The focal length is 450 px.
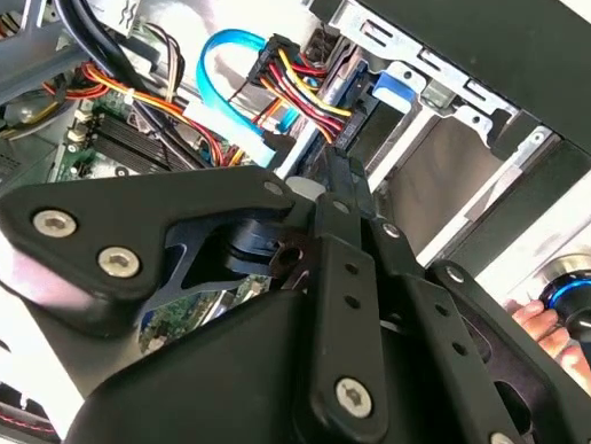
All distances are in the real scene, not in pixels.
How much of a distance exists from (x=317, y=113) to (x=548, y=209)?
4.23 inches

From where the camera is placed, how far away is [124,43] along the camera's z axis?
0.334m

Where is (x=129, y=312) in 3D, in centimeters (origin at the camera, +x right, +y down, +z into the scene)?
(-2.6, 1.4, 7.1)

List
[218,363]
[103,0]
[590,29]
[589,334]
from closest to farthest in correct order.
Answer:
[218,363] → [590,29] → [103,0] → [589,334]

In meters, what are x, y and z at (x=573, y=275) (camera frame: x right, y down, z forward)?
(0.248, 0.048, 0.397)

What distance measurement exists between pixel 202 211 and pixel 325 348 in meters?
0.040

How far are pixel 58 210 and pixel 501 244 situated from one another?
185 mm

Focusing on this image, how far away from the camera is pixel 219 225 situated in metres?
0.110

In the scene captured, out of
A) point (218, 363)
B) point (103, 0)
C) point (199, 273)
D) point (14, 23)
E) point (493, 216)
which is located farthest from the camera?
point (14, 23)

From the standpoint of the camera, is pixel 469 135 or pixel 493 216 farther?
pixel 469 135

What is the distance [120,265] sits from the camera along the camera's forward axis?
0.072 metres

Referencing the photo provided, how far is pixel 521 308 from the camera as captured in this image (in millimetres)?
415

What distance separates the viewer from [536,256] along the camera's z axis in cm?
41.3

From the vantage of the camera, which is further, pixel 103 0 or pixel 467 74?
pixel 103 0

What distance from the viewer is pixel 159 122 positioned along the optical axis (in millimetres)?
290

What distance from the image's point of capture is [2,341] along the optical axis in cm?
7.6

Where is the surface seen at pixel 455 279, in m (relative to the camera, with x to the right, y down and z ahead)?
(0.042, 0.015, 0.118)

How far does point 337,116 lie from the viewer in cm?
19.5

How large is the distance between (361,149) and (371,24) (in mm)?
60

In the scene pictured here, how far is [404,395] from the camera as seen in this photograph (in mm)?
79

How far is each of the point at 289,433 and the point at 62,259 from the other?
0.042m

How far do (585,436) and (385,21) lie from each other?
0.452ft

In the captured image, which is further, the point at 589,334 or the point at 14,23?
the point at 589,334
